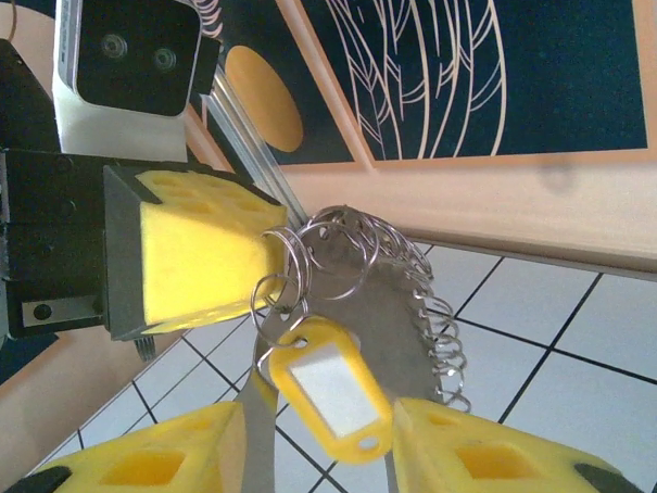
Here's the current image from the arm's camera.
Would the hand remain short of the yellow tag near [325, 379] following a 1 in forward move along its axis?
no
